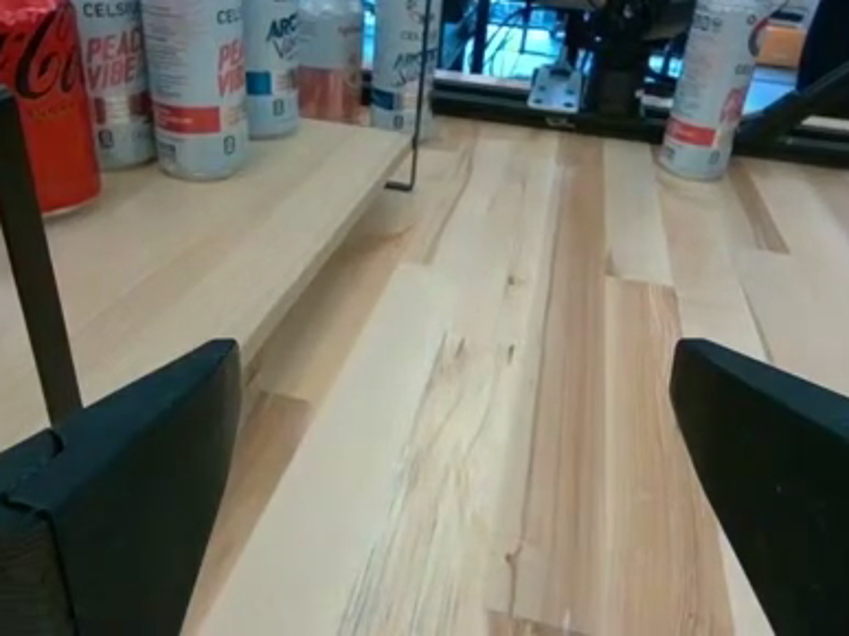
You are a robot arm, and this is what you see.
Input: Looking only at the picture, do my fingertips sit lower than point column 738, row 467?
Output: no
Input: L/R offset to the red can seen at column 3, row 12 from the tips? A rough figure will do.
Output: left by 20cm
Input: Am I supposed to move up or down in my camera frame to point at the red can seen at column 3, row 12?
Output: up
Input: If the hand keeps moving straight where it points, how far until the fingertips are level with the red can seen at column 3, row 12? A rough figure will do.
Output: 26cm
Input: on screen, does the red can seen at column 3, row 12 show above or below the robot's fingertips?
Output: above
